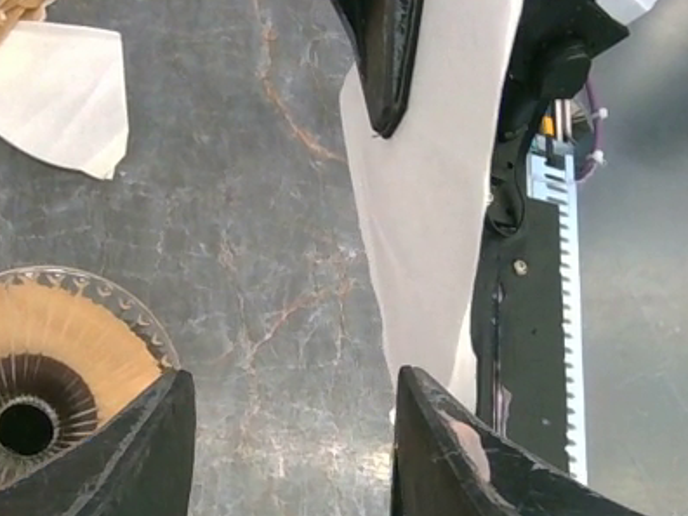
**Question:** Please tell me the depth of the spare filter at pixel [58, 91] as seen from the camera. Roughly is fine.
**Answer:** I'd estimate 0.46 meters.

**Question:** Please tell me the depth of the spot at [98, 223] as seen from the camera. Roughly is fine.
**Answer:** I'd estimate 0.45 meters.

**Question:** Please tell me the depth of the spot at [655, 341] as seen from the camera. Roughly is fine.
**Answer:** I'd estimate 0.56 meters.

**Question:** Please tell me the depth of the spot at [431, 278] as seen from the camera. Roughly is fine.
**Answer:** I'd estimate 0.18 meters.

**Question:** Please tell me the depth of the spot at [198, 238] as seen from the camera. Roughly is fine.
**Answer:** I'd estimate 0.47 meters.

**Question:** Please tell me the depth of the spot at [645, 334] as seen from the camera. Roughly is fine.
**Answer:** I'd estimate 0.56 meters.

